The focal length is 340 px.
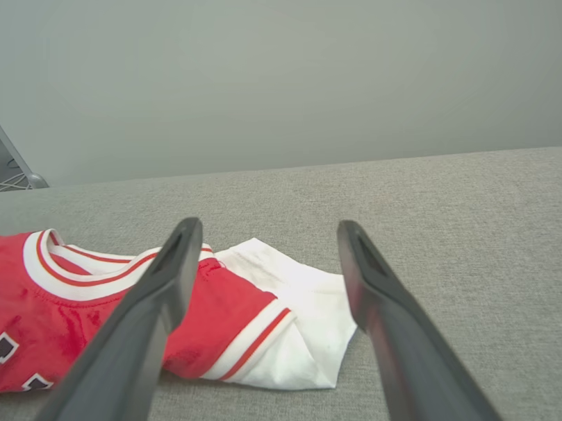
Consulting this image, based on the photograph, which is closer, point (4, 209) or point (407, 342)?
point (407, 342)

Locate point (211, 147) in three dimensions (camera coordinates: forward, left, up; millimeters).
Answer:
(639, 133, 121)

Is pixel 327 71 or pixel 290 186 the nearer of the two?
pixel 290 186

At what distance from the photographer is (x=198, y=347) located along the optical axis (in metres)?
0.181

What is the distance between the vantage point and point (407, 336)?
0.072m

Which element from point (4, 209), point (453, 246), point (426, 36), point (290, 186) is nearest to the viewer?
point (453, 246)

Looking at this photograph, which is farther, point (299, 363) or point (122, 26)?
point (122, 26)

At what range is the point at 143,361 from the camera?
0.066 metres

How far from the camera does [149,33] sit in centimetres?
51.6

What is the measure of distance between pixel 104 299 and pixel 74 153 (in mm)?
629

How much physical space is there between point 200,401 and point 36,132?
0.758m

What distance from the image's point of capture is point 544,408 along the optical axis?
170 mm

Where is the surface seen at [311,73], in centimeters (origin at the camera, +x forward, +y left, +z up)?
(52.0, -4.7, 21.1)

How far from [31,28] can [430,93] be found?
26.46 inches

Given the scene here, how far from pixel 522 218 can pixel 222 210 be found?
0.252m

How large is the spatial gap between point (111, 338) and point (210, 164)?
0.622 m

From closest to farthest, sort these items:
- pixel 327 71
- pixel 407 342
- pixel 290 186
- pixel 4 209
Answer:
pixel 407 342
pixel 290 186
pixel 4 209
pixel 327 71

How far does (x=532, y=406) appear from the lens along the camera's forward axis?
6.75 inches

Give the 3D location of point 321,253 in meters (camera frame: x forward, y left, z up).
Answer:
(0.266, -0.031, -0.033)

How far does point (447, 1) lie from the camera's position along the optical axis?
0.431 metres

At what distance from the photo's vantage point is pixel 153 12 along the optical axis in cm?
49.4

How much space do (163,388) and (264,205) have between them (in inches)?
7.12

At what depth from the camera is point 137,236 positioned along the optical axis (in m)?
0.316
